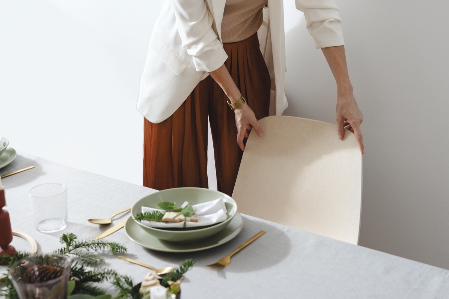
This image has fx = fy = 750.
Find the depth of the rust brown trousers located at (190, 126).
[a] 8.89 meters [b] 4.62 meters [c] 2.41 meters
[c]
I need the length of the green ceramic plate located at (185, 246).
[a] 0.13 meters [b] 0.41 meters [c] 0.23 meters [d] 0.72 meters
[c]
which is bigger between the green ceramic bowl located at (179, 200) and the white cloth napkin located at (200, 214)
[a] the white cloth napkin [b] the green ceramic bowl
[b]
